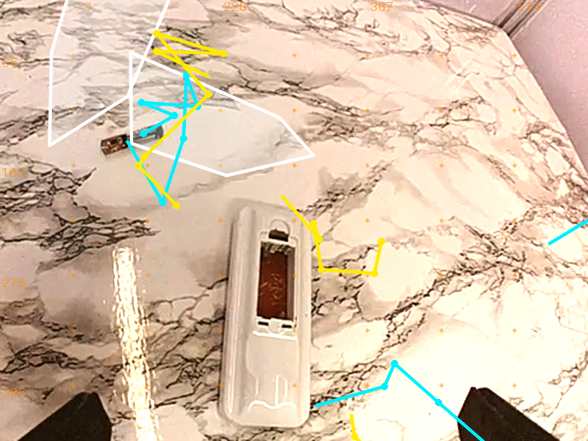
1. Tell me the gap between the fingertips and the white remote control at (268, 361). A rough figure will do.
13 centimeters.
